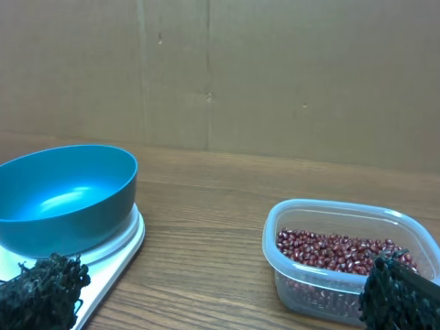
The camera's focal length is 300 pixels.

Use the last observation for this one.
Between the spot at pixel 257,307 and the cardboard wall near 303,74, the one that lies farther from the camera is the cardboard wall near 303,74.
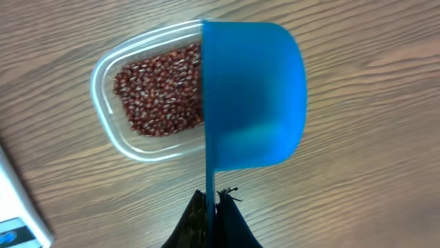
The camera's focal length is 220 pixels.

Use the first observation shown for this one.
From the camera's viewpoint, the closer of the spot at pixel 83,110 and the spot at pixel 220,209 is the spot at pixel 220,209.
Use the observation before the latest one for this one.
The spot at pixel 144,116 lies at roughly 25.7 in from the camera.
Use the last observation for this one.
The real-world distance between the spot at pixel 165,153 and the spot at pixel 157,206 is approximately 5.1 in.
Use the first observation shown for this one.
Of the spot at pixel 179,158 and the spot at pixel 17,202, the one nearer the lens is the spot at pixel 17,202.
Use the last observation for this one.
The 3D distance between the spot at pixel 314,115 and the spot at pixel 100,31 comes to 11.5 in.
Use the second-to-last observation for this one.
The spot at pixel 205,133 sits 25.1 in from the camera.
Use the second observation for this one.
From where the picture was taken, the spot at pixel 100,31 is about 10.1 in away.
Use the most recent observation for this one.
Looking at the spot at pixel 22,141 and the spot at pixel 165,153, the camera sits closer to the spot at pixel 165,153.
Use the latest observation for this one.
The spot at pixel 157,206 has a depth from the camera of 12.3 in.
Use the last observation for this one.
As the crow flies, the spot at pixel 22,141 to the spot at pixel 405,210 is 22.3 in.
